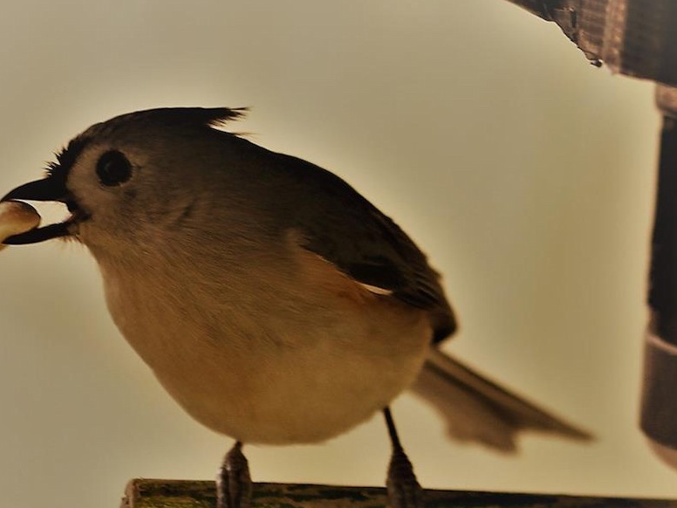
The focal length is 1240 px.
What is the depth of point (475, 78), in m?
0.268
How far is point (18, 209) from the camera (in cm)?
21.7
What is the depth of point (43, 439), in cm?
25.0
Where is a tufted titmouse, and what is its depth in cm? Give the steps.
Location: (260, 292)
Opposite edges: (59, 154), (587, 435)
Apparent span = √((587 - 59)² + (435 - 154)²) = 598 px
Real span ≈ 10.8 cm
Depth = focal length · real span / apparent span = 1240 · 10.8 / 598 = 22.4 cm
